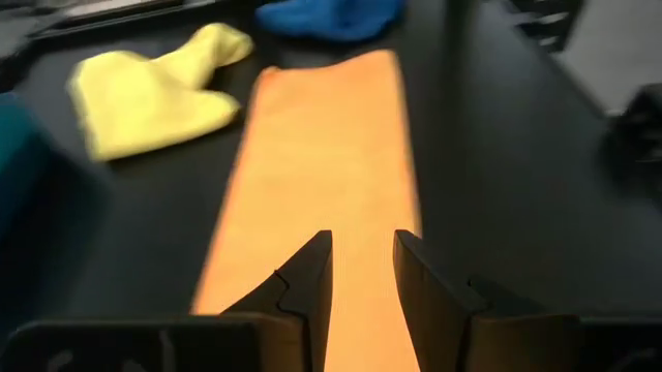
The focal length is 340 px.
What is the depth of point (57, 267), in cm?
27.7
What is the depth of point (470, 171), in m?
0.27
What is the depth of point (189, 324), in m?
0.04
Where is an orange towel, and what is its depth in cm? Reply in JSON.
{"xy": [323, 177], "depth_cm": 28.5}
